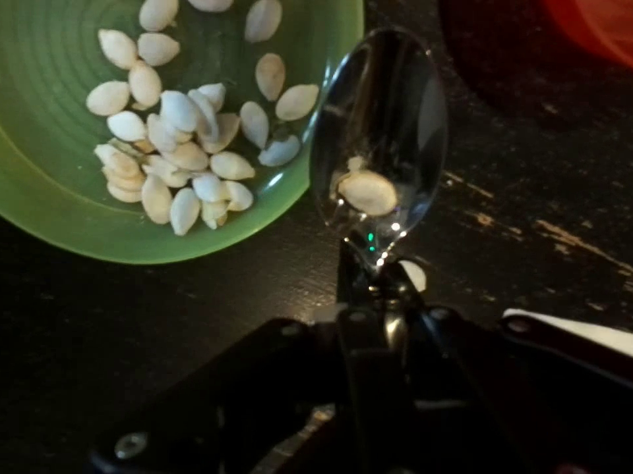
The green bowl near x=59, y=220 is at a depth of 207 mm.
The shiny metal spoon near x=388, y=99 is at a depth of 139 mm.
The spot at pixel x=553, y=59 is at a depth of 211 mm.
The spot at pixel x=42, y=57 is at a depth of 199 mm.
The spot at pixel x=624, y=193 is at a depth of 229 mm.
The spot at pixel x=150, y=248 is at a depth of 212 mm.
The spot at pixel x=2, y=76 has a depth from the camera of 198 mm.
